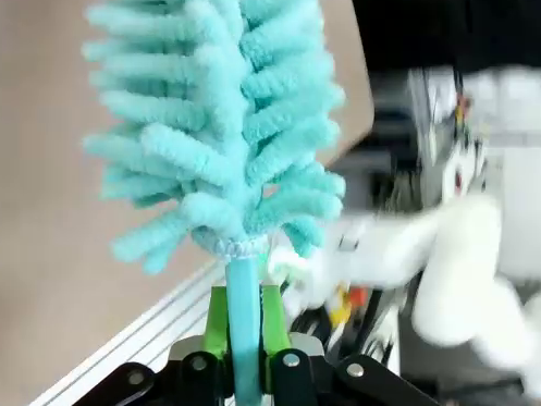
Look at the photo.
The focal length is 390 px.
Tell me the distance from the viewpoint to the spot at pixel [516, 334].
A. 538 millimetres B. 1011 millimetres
A. 538 millimetres

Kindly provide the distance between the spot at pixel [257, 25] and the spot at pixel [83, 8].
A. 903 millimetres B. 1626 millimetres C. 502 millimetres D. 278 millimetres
D. 278 millimetres

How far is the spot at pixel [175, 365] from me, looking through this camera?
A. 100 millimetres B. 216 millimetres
A. 100 millimetres

